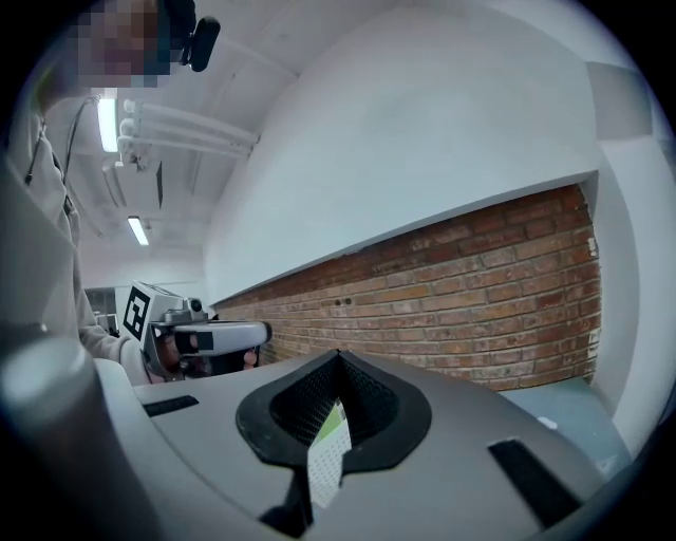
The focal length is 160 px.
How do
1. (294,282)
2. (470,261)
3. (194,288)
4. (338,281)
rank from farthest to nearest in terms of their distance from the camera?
(194,288)
(294,282)
(338,281)
(470,261)

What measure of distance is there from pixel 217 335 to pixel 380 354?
71.8cm

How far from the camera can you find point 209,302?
3188 mm

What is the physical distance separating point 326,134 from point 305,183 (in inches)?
10.78

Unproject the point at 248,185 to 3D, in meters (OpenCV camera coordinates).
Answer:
(-0.838, -0.835, 1.278)

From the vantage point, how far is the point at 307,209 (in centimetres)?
74.9

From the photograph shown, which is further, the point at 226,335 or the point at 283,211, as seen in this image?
the point at 283,211

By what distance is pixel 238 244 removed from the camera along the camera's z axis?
1459mm

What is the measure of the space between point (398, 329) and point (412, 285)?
0.196 meters

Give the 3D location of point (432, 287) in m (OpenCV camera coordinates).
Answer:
(0.355, 0.053, 0.544)

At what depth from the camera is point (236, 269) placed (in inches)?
60.15

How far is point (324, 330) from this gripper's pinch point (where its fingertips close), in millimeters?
864

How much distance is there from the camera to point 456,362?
0.478 metres

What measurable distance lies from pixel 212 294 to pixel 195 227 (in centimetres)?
151.9

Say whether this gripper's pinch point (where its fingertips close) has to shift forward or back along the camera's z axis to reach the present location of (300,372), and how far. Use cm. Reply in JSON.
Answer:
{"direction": "back", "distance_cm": 3.2}

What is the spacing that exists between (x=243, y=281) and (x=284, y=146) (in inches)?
47.09

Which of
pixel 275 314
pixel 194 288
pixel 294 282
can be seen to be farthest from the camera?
pixel 194 288

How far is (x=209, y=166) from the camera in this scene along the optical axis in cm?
150.7

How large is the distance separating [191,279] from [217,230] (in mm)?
2302

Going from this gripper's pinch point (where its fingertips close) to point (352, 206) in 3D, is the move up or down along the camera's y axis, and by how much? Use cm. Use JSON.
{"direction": "up", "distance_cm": 31.3}

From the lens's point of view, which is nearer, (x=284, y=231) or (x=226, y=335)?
(x=226, y=335)

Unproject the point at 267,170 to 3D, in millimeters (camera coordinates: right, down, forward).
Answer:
(-528, -782, 1027)

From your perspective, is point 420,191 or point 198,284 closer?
point 420,191

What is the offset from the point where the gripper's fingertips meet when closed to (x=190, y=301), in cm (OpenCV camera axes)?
(-18.9, -1.6, 6.0)

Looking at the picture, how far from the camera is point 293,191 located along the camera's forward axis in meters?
0.822

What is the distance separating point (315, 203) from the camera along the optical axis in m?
0.712

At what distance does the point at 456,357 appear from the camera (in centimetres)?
47.9
